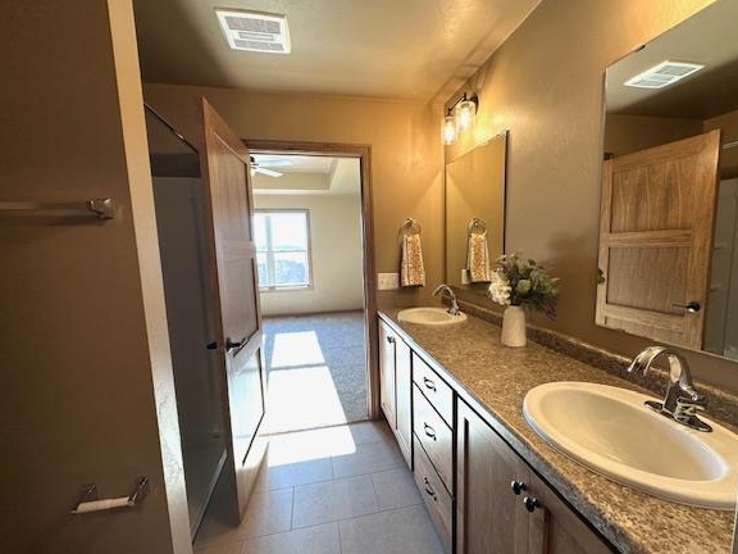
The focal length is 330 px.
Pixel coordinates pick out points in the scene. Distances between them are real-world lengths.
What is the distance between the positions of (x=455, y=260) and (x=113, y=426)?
2.13 m

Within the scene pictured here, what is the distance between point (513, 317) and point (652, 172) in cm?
74

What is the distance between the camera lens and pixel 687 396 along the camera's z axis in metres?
0.82

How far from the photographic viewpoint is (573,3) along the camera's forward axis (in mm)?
1348

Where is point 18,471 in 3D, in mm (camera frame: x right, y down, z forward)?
(-1066, 595, 1044)

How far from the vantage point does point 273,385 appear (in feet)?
11.2

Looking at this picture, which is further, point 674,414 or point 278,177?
point 278,177

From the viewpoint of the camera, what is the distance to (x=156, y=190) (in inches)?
85.1

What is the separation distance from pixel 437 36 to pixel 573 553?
2145 millimetres

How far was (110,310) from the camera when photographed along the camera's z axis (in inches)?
40.5

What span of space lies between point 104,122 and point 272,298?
5831mm

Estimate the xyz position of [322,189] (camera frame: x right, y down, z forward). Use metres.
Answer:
(-0.83, -1.59, 6.18)

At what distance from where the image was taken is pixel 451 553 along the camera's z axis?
132 cm

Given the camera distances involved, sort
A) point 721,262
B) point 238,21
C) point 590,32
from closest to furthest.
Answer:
point 721,262 < point 590,32 < point 238,21

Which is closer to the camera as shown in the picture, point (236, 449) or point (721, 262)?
point (721, 262)

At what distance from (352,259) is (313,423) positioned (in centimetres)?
452

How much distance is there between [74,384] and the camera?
104 cm

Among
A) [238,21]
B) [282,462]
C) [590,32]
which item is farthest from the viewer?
[282,462]

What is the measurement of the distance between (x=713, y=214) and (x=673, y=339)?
14.8 inches

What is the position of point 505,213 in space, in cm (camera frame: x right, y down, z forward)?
(77, -35, 184)

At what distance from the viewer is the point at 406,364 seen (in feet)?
6.10

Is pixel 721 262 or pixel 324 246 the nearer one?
pixel 721 262

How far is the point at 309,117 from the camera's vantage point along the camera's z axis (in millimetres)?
2425
